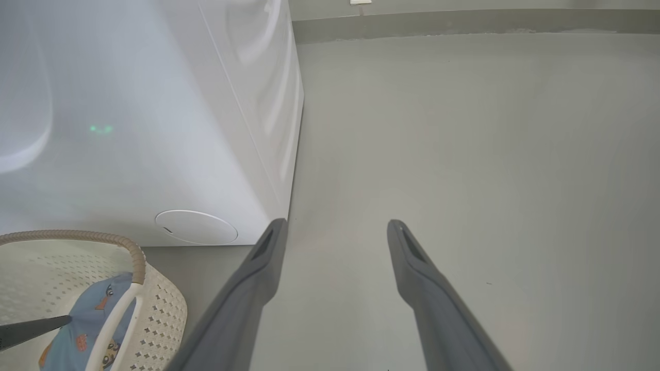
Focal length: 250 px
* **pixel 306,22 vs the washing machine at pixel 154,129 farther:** Pixel 306,22.
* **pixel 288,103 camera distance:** 0.476 m.
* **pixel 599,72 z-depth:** 0.646 m.
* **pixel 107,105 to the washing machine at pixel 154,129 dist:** 0.035 m.
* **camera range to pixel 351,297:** 0.372 m.
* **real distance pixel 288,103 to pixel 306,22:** 0.538 m.
